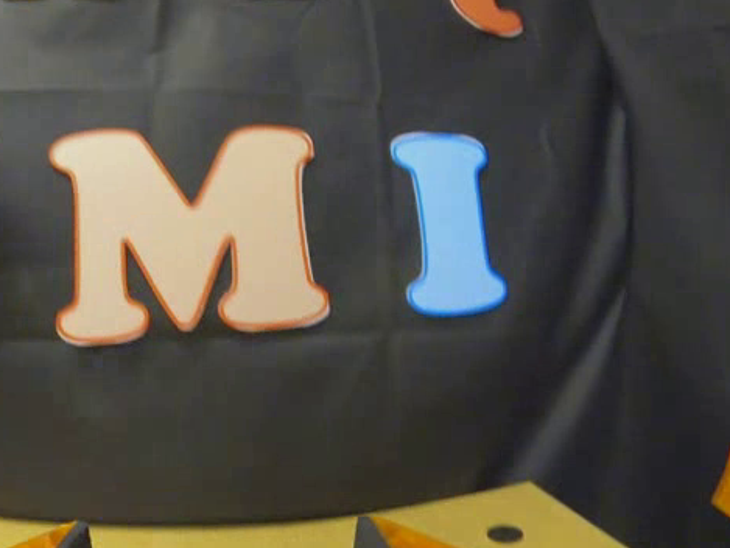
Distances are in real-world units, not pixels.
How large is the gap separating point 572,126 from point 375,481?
0.757 meters

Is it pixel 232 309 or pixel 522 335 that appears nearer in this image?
pixel 232 309

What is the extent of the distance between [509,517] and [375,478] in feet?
0.726

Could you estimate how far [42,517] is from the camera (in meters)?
0.517

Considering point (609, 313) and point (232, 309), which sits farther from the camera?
point (609, 313)

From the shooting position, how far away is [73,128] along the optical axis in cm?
54.1

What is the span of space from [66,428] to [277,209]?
0.433 metres

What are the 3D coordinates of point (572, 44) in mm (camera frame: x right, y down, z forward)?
(450, -513, 843)

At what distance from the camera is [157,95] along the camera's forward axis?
588 millimetres

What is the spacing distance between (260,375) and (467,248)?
1.206 feet

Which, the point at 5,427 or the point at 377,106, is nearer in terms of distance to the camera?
the point at 5,427

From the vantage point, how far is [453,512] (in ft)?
2.115

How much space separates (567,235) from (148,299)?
2.240 ft

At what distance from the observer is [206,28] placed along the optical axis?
619mm

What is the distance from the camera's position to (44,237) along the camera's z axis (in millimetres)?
517

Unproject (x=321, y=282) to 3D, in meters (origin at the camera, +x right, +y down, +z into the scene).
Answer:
(-0.057, 0.013, 0.657)

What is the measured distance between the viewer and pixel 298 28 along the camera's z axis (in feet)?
2.192

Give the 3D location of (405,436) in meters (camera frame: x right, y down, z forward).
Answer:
(0.071, 0.274, 0.720)

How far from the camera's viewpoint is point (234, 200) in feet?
1.997

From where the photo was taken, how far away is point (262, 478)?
2.093ft

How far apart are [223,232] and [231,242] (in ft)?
0.055
